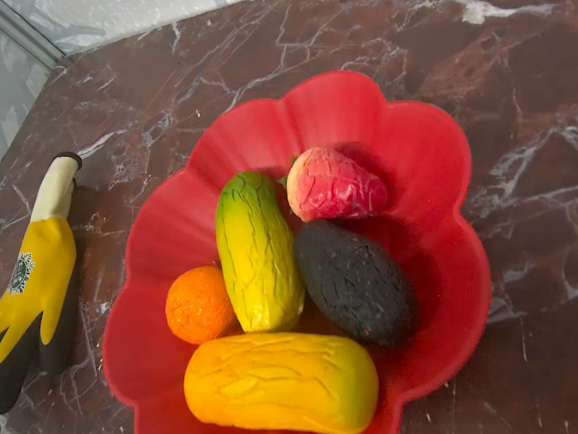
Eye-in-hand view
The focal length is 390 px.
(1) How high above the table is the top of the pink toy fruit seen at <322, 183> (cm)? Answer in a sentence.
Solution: Measured up from the table, the highest point of the pink toy fruit seen at <322, 183> is at 5.0 centimetres.
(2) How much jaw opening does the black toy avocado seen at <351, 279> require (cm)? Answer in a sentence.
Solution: A grasp on the black toy avocado seen at <351, 279> requires a jaw opening of about 4.5 centimetres.
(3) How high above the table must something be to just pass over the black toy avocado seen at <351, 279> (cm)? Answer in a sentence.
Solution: The top of the black toy avocado seen at <351, 279> is 5.3 centimetres above the table.
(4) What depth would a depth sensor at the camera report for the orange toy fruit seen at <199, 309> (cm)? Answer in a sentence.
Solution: The orange toy fruit seen at <199, 309> has a depth from the camera of 25.3 centimetres.
